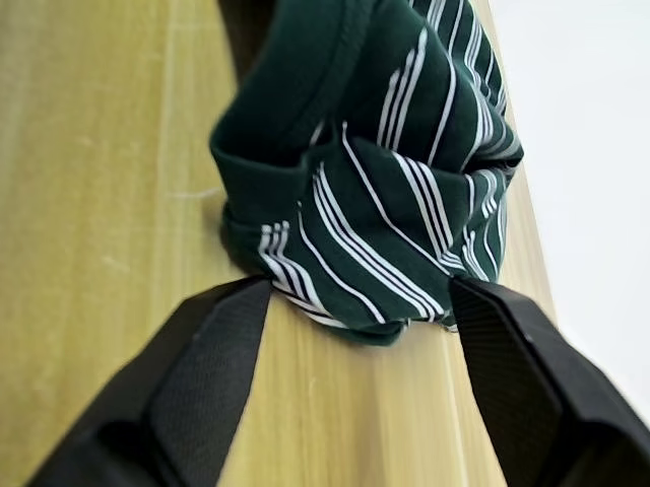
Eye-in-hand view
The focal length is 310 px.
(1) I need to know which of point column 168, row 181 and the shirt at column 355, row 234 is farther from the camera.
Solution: The shirt at column 355, row 234
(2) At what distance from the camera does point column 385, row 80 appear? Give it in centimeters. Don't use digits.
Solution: Twelve centimetres
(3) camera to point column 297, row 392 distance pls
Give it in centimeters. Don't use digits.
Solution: Thirteen centimetres
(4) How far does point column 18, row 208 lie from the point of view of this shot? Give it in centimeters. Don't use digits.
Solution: Eight centimetres
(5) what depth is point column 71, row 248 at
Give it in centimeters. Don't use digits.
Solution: Nine centimetres
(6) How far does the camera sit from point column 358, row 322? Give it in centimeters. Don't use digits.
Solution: Thirteen centimetres
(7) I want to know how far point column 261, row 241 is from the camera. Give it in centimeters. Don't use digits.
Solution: Eleven centimetres
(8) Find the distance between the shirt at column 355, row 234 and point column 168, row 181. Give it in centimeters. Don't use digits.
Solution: Eight centimetres
